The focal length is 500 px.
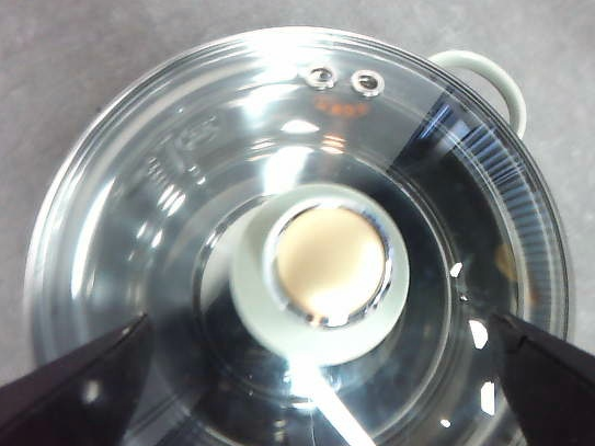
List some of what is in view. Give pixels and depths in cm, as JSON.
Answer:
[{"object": "knob", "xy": [328, 270], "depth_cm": 17.3}]

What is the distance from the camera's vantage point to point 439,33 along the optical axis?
0.420m

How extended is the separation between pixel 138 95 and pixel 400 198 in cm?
16.7

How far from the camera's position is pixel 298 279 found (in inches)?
6.82

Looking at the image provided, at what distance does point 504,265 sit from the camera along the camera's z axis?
25.5cm

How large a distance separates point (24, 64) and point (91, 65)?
5.0cm

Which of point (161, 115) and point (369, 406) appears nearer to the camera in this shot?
point (161, 115)

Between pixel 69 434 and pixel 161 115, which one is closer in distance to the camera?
pixel 69 434

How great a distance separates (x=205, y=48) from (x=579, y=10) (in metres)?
0.363

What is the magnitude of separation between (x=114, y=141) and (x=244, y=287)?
0.099 m

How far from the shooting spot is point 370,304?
17.6 centimetres

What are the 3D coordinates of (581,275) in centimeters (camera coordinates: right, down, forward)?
(22.2, 4.1, 38.0)

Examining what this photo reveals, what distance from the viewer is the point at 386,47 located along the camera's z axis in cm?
25.5

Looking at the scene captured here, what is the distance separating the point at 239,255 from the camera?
19.8 centimetres

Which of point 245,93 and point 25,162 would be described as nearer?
point 245,93

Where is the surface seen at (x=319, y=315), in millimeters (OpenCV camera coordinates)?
(8, 32, 172)

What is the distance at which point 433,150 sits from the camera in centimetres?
27.5

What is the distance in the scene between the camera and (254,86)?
0.834 feet
